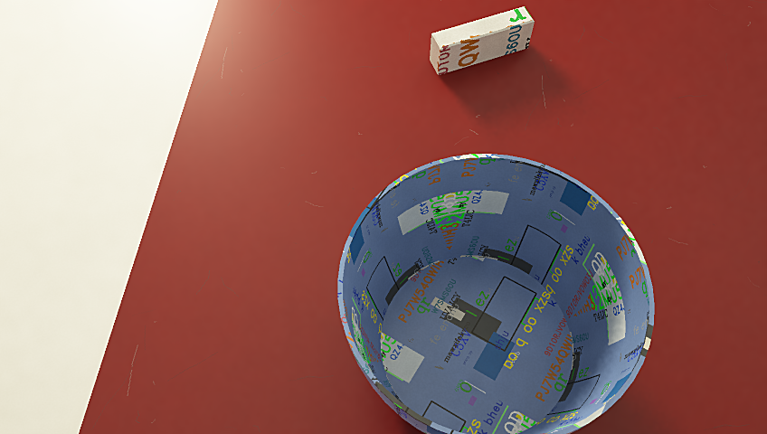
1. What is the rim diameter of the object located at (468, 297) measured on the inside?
around 107 mm
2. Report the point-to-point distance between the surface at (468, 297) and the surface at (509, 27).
around 150 mm
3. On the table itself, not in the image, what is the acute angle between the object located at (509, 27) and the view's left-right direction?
around 21 degrees
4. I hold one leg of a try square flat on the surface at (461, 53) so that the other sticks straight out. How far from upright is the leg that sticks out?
around 90 degrees
